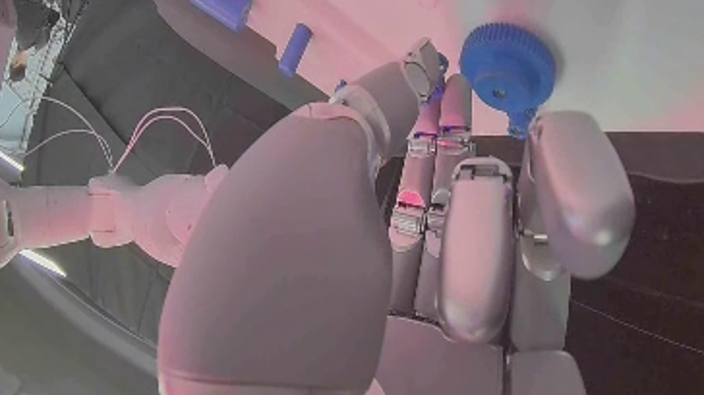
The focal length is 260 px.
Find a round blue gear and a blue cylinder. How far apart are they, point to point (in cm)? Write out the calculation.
Round blue gear: at (509, 68), depth ≈ 12.9 cm
Blue cylinder: at (300, 39), depth ≈ 21.3 cm
Gap across the image ≈ 14.3 cm
Depth gap = 21.3 − 12.9 = 8.4 cm
Straight-line distance = √(gap across the image² + depth gap²) = √(14.3² + 8.4²) = 16.6 cm
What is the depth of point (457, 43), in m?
0.160
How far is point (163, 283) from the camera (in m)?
1.134
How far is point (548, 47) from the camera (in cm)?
11.9
